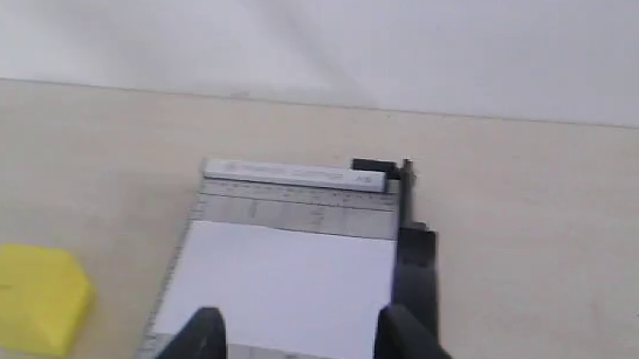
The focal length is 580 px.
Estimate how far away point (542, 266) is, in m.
0.475
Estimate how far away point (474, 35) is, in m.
0.535
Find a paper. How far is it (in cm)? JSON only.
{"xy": [277, 288], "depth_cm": 43.7}
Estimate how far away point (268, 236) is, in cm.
47.2
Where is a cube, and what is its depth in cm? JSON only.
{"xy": [27, 297], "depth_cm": 42.5}
